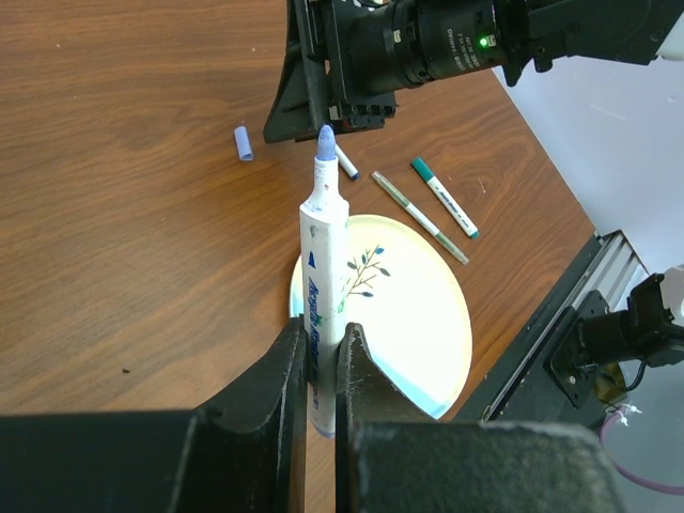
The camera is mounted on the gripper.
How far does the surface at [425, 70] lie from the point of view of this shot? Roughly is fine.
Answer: 0.28 meters
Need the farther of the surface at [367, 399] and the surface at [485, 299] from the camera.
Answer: The surface at [485, 299]
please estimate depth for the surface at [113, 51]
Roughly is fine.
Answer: 0.36 meters
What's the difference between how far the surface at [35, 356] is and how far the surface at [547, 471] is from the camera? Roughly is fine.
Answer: 0.22 meters
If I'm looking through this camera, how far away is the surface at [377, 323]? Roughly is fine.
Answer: 0.39 meters
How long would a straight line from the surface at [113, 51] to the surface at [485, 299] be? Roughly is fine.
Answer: 0.46 meters
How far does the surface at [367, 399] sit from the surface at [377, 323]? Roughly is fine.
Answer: 0.31 meters
